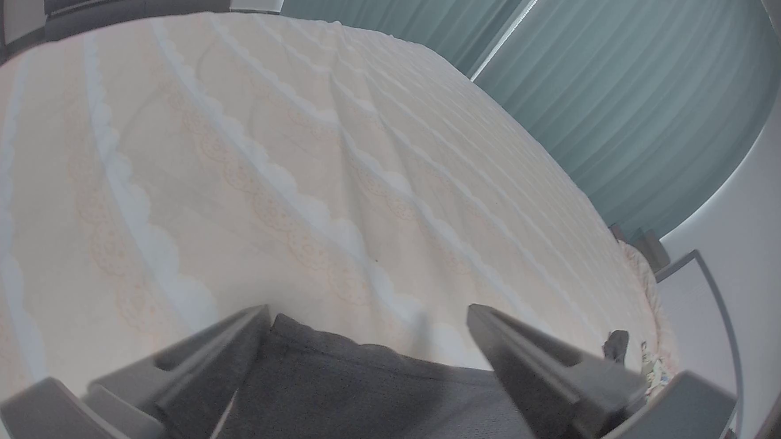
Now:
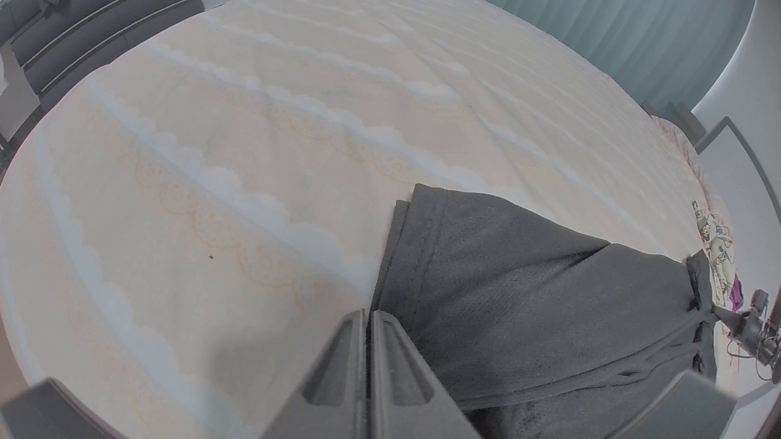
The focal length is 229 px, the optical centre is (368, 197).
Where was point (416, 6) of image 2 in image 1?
[403, 81]
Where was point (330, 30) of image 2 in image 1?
[268, 84]
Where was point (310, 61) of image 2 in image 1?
[200, 125]
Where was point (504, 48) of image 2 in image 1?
[482, 155]
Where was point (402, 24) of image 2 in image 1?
[367, 98]
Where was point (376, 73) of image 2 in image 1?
[268, 169]
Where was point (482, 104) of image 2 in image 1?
[402, 253]
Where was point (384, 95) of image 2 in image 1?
[250, 214]
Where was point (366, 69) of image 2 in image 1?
[260, 158]
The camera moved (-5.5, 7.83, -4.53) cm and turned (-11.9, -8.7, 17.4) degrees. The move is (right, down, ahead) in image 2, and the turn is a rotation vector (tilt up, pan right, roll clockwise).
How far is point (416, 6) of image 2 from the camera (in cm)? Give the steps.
Match in image 1: (403, 81)
Lens distortion: too large to triangulate
Estimated depth ≈ 35.9 cm
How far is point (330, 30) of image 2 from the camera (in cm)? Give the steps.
Match in image 1: (268, 84)
Lens distortion: too large to triangulate
Estimated depth ≈ 22.7 cm
